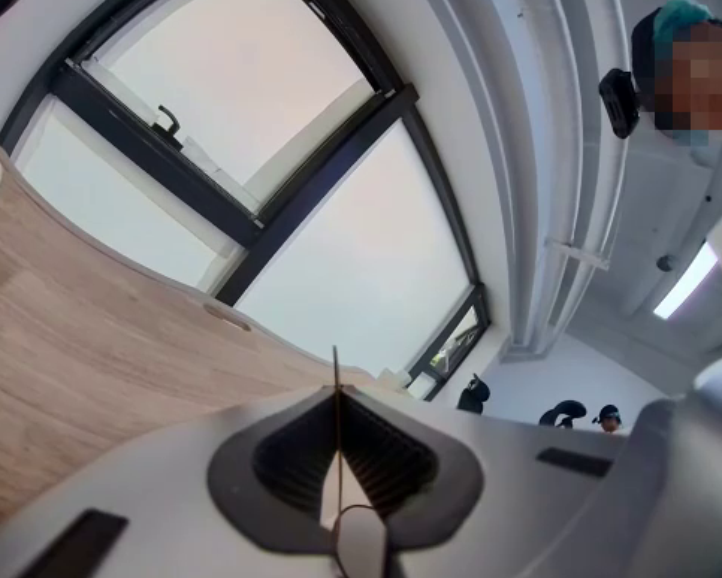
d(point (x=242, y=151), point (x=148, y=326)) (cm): 63.6
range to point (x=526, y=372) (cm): 299.0
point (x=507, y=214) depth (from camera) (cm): 113.5
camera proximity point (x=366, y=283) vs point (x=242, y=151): point (x=242, y=151)
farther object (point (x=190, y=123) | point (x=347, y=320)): point (x=347, y=320)
